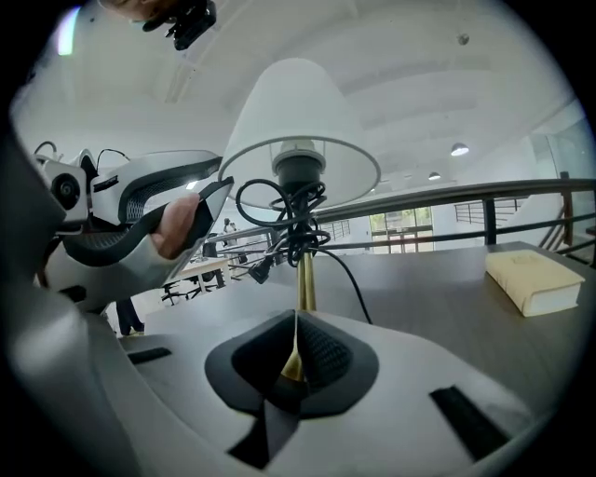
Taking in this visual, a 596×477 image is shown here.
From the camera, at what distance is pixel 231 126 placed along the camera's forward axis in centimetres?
238.1

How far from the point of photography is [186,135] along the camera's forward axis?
5.543 feet

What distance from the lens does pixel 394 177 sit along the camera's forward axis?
17.322 ft

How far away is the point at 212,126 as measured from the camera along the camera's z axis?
2046 millimetres

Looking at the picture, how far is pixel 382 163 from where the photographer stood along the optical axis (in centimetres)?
478.2

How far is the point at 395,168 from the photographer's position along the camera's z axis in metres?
4.968

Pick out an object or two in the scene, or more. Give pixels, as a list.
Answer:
- black cord (284, 216)

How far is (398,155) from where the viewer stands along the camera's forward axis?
4.188 metres

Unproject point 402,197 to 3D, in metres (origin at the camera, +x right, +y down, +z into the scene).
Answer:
(0.527, -0.201, 0.601)

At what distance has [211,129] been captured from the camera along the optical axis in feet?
6.716

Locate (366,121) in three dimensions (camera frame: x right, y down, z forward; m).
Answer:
(1.862, -3.181, 2.968)
